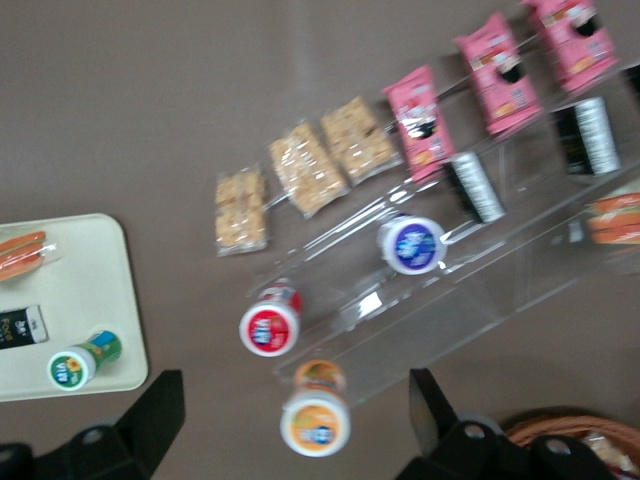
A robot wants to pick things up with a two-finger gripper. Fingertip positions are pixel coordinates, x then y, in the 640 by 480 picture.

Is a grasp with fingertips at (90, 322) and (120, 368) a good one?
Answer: No

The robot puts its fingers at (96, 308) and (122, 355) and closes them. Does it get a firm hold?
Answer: No

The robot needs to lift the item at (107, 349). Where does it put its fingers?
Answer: [[66, 338], [99, 382]]

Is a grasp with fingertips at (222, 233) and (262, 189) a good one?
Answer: No

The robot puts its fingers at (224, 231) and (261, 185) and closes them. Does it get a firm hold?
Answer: No

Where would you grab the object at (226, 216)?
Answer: [[213, 214], [272, 207]]

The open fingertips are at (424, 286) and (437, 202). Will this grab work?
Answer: Yes

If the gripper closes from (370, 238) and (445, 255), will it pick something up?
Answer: Yes

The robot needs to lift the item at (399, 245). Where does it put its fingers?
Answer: [[385, 271], [433, 211]]

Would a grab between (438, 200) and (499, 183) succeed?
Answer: Yes

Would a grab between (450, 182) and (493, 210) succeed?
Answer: No

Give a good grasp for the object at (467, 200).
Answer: [[430, 195], [503, 180]]

